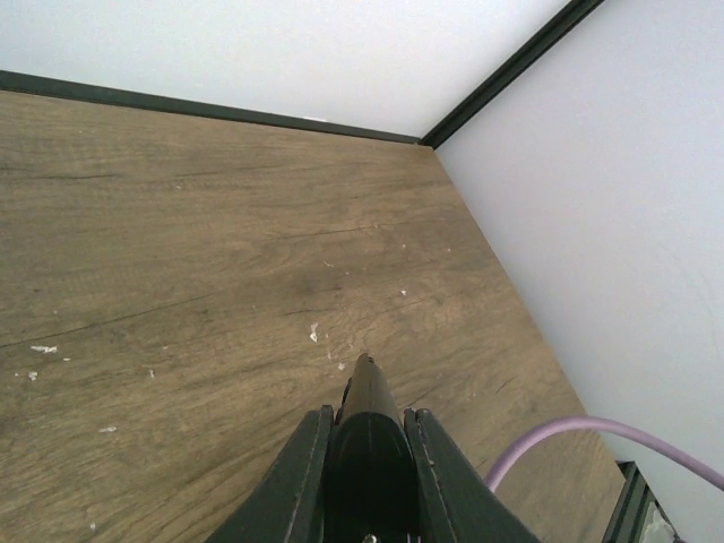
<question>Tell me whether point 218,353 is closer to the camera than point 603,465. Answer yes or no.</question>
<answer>Yes</answer>
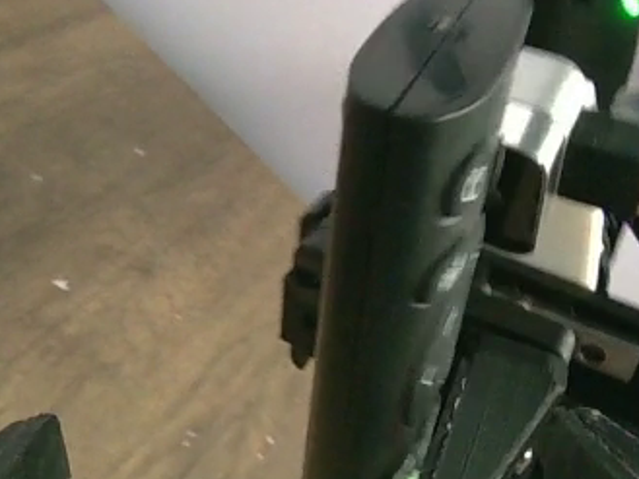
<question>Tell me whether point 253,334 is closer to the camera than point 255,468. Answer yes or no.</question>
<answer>No</answer>
